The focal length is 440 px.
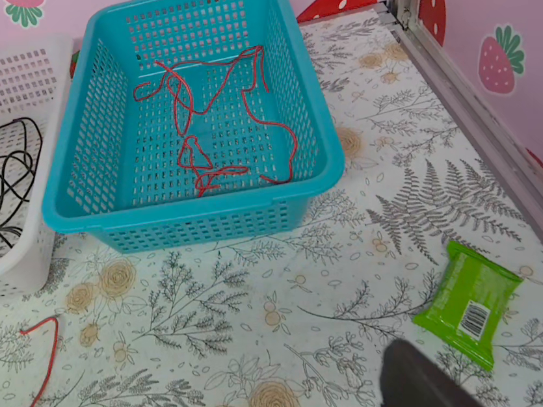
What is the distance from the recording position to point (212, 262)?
1.458 feet

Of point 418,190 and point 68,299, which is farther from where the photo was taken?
point 418,190

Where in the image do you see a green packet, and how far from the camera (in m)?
(467, 308), 0.401 m

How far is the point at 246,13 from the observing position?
582 millimetres

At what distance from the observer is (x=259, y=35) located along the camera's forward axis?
600 mm

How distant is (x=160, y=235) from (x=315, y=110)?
17.8 centimetres

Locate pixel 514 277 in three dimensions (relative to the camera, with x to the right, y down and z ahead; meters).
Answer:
(0.184, 0.049, 0.419)

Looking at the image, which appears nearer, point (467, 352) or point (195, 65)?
point (467, 352)

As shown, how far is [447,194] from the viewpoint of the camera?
476 mm

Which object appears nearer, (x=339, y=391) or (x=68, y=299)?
(x=339, y=391)

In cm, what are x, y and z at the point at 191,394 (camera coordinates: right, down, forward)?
(-7.0, 14.3, 38.2)

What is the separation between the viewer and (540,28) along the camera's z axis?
1.518 feet

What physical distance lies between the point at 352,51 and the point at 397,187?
21.4 centimetres

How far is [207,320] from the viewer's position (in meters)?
0.415

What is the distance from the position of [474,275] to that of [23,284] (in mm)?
394

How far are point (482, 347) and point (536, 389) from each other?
0.120 ft

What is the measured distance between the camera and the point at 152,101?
584 mm

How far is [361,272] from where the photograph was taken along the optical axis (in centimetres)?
43.6
